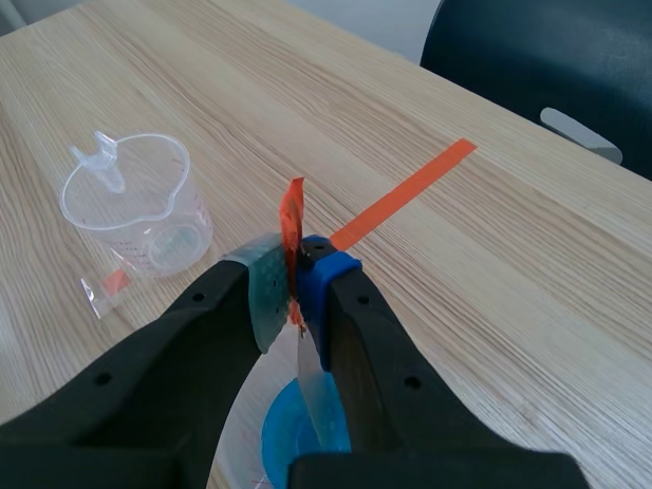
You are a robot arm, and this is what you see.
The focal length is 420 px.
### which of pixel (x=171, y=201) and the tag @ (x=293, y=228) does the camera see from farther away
pixel (x=171, y=201)

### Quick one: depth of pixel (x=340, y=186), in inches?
roughly 14.9 inches

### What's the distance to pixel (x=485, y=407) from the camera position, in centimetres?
roughly 25.9 centimetres

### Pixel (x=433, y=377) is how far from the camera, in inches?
roughly 2.6 inches

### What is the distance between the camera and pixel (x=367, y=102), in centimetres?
roughly 44.0 centimetres

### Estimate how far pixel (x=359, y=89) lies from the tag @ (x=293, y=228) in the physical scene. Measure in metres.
roughly 0.377 metres

